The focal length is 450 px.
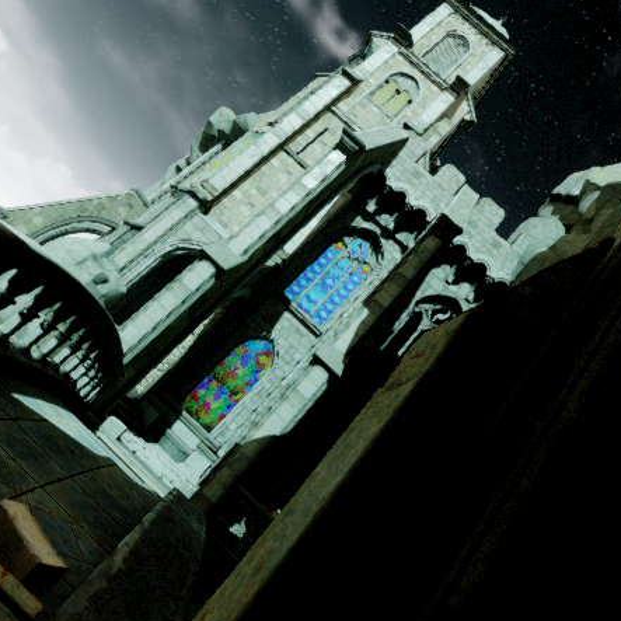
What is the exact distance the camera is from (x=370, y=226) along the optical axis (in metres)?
20.8

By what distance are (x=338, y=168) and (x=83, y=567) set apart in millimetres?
13338

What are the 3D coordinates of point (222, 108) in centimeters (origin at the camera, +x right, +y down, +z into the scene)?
(-580, -1333, 2948)

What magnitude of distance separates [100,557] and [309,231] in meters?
16.7

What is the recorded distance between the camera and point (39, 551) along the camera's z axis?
3.14 meters

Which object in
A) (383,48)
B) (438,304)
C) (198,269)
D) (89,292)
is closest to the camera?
(89,292)

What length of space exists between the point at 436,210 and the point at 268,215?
984 cm

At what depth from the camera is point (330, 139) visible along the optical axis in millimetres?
21917

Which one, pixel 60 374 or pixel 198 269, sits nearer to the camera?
pixel 60 374

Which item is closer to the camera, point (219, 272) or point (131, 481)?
point (131, 481)

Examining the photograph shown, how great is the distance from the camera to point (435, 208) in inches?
803

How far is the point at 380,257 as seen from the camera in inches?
811

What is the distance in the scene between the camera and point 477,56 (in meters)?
26.7

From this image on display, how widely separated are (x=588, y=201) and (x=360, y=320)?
50.0ft

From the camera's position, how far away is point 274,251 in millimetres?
15257

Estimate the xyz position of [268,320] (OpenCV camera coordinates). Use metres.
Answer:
(-1.74, 0.38, 18.63)

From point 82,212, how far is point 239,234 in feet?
48.1

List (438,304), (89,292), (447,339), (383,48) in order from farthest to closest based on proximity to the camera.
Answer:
(383,48)
(438,304)
(89,292)
(447,339)

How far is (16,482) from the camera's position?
3911 millimetres

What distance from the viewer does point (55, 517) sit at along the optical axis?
394 cm

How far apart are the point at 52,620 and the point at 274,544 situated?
1.41 meters

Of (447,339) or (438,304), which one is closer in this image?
(447,339)

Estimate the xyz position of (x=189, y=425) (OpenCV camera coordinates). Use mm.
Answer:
(-4455, 4227, 16521)
